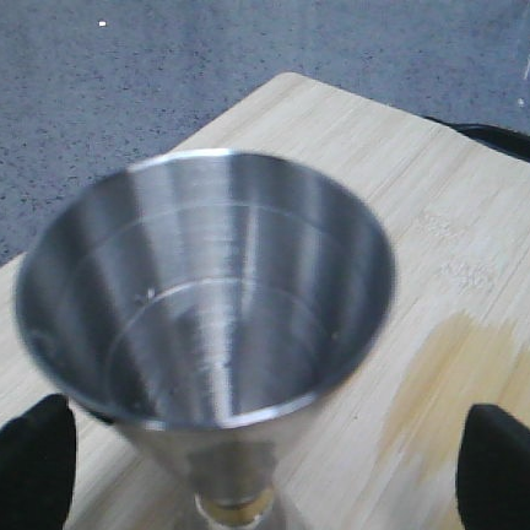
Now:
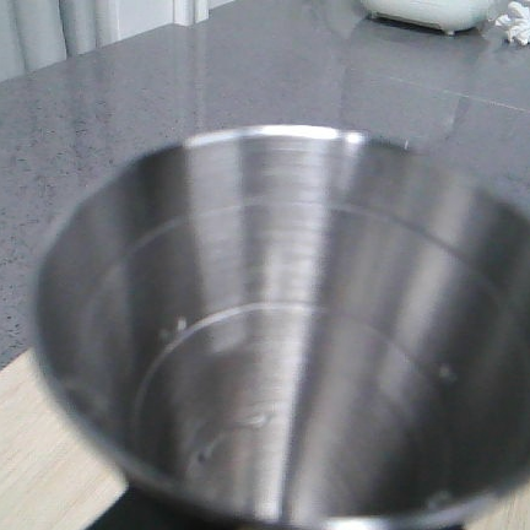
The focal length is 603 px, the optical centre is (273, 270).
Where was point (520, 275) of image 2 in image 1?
moved
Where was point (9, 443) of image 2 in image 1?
hidden
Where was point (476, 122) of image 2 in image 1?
out of view
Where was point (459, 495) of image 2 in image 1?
on the gripper
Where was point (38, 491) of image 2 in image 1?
hidden
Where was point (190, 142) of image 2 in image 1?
moved
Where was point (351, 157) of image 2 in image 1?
moved
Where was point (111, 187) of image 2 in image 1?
moved
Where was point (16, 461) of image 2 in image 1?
hidden
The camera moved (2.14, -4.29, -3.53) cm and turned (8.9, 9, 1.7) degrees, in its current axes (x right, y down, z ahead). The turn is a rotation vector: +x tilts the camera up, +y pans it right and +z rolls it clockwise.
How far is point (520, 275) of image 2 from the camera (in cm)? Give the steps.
Same point in image 1: it moved, so can't triangulate
Depth ≈ 10.8 cm
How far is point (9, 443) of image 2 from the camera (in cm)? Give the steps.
Same point in image 1: hidden, so can't triangulate
Depth ≈ 26.2 cm
